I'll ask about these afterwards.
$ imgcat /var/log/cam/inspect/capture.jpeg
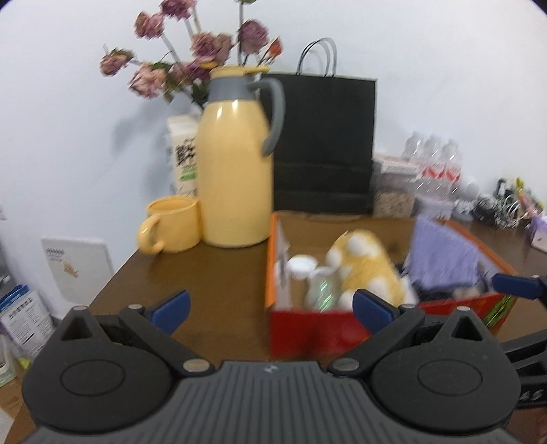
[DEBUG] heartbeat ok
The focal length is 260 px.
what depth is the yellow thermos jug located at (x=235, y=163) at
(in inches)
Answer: The estimated depth of the yellow thermos jug located at (x=235, y=163) from the camera is 15.6 inches.
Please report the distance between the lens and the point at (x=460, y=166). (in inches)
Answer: Looking through the camera, the point at (x=460, y=166) is about 22.3 inches away.
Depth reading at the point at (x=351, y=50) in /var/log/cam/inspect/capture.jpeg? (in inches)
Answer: From the lens, the point at (x=351, y=50) in /var/log/cam/inspect/capture.jpeg is about 20.4 inches away.
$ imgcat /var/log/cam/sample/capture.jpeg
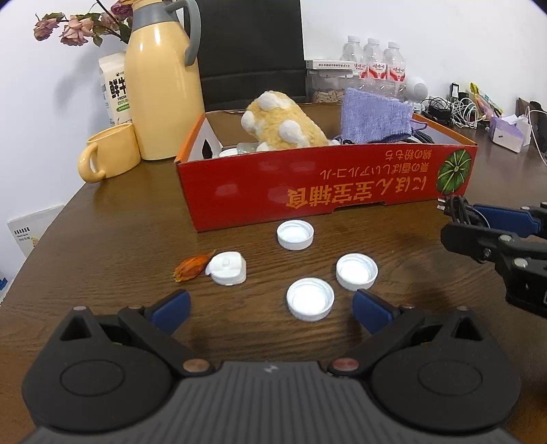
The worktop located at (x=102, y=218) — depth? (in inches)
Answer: In camera coordinates, the worktop located at (x=102, y=218) has a depth of 10.9 inches.
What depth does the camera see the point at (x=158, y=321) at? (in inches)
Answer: Seen from the camera, the point at (x=158, y=321) lies at a depth of 4.0 inches.
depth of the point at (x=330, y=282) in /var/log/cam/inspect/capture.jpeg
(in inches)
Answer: The camera is separated from the point at (x=330, y=282) in /var/log/cam/inspect/capture.jpeg by 10.1 inches.
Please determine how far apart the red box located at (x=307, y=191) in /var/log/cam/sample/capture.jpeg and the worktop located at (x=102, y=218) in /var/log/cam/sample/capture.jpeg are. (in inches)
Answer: distance from the red box located at (x=307, y=191) in /var/log/cam/sample/capture.jpeg to the worktop located at (x=102, y=218) in /var/log/cam/sample/capture.jpeg is roughly 10.1 inches
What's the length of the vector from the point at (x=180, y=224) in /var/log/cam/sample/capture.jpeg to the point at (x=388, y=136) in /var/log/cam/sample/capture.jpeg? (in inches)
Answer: A string stretched from the point at (x=180, y=224) in /var/log/cam/sample/capture.jpeg to the point at (x=388, y=136) in /var/log/cam/sample/capture.jpeg would measure 9.1 inches.
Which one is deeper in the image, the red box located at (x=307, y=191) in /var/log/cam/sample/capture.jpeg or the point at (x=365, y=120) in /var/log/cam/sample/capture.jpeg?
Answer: In terms of distance to the camera, between the point at (x=365, y=120) in /var/log/cam/sample/capture.jpeg and the red box located at (x=307, y=191) in /var/log/cam/sample/capture.jpeg the larger belongs to the point at (x=365, y=120) in /var/log/cam/sample/capture.jpeg.
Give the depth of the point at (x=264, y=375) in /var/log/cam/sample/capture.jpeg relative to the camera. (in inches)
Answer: The camera's distance to the point at (x=264, y=375) in /var/log/cam/sample/capture.jpeg comes out to 2.1 inches.
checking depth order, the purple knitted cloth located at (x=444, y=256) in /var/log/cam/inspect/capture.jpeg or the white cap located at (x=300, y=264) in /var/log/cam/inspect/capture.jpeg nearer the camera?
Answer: Of the purple knitted cloth located at (x=444, y=256) in /var/log/cam/inspect/capture.jpeg and the white cap located at (x=300, y=264) in /var/log/cam/inspect/capture.jpeg, the lower depth value goes to the purple knitted cloth.
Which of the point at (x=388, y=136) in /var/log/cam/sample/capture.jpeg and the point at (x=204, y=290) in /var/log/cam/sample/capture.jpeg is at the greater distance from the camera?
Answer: Of the point at (x=388, y=136) in /var/log/cam/sample/capture.jpeg and the point at (x=204, y=290) in /var/log/cam/sample/capture.jpeg, the more remote from the camera is the point at (x=388, y=136) in /var/log/cam/sample/capture.jpeg.
